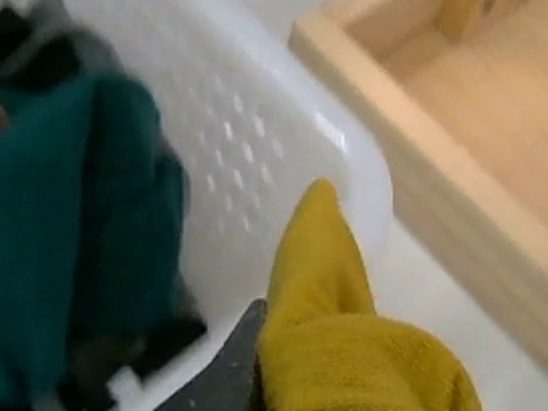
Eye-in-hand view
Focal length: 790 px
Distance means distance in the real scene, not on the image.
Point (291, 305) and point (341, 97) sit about 23.1 cm from each other.
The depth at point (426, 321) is 33.3 cm.
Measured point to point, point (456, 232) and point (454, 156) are 3.3 cm apart.
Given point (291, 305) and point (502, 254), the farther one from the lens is point (502, 254).
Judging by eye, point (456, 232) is 32.4 cm from the camera.
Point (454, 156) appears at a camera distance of 31.4 cm.
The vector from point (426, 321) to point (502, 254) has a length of 4.6 cm.
